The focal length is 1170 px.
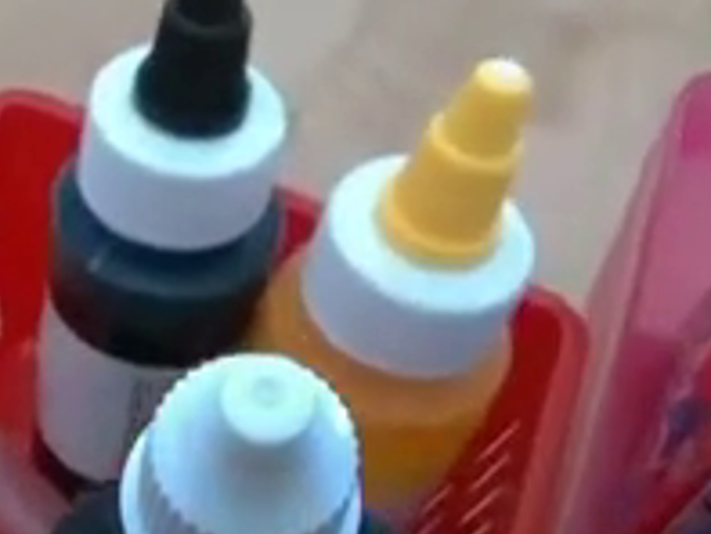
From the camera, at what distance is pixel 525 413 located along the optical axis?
0.645ft

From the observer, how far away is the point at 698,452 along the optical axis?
0.21 m

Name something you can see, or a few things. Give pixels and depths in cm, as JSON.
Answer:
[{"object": "black-tipped bottle", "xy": [171, 214], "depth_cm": 15.4}, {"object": "white cap", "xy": [243, 474], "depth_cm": 8.1}, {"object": "yellow-capped orange bottle", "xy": [413, 268], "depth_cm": 14.7}]

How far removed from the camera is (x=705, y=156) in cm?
23.9

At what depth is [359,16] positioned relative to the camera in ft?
1.11

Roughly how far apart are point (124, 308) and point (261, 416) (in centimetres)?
8.8

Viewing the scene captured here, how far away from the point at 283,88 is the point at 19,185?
4.49 inches

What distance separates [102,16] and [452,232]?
0.20m

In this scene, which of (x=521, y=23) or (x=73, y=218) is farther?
(x=521, y=23)

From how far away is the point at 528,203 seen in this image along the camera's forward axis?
30.4 centimetres

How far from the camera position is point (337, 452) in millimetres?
86

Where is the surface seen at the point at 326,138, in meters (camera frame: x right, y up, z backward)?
(-0.009, 0.032, -0.303)

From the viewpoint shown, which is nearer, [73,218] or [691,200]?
[73,218]

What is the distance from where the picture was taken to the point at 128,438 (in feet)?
0.61

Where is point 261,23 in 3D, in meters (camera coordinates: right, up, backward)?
(-0.027, 0.067, -0.326)

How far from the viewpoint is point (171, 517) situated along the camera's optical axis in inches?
3.32

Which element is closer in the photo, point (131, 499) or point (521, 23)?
point (131, 499)

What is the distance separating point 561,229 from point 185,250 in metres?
0.16
